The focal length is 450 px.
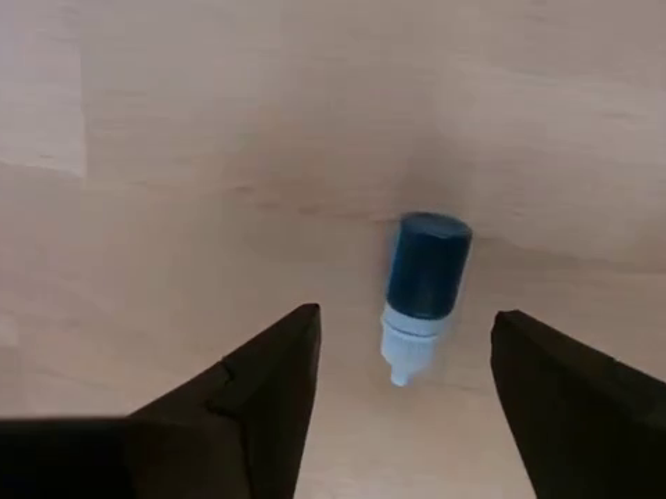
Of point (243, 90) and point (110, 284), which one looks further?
point (110, 284)

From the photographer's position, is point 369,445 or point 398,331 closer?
point 398,331

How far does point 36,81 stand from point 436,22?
104 millimetres

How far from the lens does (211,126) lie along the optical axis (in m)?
0.121

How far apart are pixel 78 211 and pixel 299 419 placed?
0.092m

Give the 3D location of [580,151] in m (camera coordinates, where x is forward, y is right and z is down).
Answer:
(0.112, 0.065, -0.026)

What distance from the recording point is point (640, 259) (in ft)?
0.394

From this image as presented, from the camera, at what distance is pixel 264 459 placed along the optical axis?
0.218 feet

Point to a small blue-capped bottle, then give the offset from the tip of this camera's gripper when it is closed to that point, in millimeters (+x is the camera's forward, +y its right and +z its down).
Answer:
(421, 293), offset (10, 5, -6)

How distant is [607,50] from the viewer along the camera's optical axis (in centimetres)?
10.4

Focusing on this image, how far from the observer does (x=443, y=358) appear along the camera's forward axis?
0.450 feet

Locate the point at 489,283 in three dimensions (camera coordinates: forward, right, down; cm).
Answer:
(12.7, 4.5, 1.0)

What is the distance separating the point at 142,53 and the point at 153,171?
0.030 metres

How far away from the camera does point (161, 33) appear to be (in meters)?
0.115

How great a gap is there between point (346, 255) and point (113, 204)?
0.068 m

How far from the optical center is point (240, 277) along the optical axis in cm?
13.5

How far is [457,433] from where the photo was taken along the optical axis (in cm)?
14.6

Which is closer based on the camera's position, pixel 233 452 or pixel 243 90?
pixel 233 452
